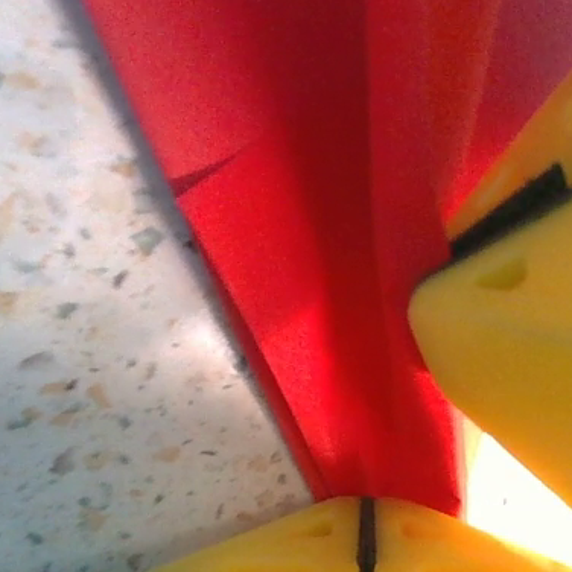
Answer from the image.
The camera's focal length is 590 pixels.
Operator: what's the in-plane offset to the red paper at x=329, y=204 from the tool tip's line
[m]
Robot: 0.005 m to the left and 0.051 m up
